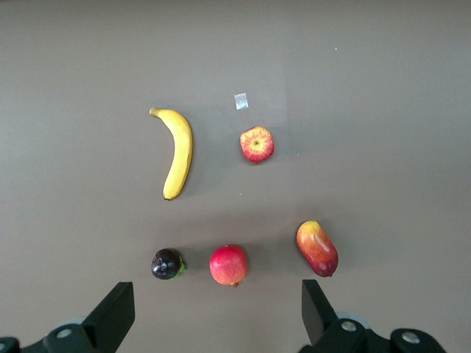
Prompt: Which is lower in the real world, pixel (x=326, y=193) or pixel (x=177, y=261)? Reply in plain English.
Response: Of pixel (x=326, y=193) and pixel (x=177, y=261), pixel (x=326, y=193) is lower.

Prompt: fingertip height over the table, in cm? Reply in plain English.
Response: The fingertips are 44.1 centimetres off the table.

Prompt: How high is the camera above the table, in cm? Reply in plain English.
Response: The lens's height over the table is 59.7 centimetres.

